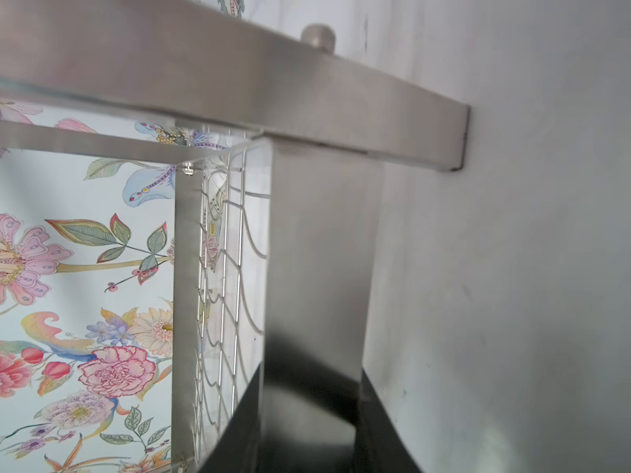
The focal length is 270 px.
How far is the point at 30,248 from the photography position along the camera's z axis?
36.1cm

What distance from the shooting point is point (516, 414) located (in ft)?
0.268

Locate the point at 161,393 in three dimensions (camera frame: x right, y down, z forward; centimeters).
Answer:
(-36.7, 34.7, 63.1)

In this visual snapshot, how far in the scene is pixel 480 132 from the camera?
0.277 ft

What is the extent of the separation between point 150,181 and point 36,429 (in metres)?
0.557

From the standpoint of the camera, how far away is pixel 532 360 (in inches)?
3.05

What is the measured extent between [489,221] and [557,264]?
19 millimetres

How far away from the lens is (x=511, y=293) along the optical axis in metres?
0.080

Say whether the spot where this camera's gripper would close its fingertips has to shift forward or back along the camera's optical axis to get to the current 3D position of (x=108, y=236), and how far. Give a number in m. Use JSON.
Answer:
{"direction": "forward", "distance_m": 0.305}

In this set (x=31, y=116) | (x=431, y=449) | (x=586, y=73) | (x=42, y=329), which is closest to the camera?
(x=586, y=73)

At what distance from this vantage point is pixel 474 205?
87 mm

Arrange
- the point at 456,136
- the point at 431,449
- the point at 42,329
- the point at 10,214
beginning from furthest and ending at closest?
the point at 42,329, the point at 10,214, the point at 431,449, the point at 456,136

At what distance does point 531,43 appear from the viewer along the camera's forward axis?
72 millimetres

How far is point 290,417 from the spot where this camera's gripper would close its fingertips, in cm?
3.4

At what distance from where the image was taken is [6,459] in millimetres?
526

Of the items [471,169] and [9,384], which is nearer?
[471,169]

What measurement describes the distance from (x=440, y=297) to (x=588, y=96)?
0.066 metres

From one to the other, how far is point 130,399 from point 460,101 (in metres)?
0.791

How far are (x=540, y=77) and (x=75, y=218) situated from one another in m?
0.504

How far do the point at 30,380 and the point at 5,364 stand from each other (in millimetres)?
57

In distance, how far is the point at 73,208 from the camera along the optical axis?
360 millimetres

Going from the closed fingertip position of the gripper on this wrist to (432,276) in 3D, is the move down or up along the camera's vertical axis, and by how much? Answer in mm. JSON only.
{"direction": "up", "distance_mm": 32}

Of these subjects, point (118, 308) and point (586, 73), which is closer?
point (586, 73)

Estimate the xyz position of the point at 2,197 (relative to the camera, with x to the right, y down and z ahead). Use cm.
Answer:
(-39.8, -4.7, 31.8)

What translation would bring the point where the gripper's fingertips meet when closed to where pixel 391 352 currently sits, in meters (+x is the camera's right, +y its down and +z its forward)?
(0.038, 0.002, 0.024)

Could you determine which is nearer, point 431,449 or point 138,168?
point 431,449

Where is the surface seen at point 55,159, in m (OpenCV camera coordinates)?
(-0.335, -0.093, 0.322)
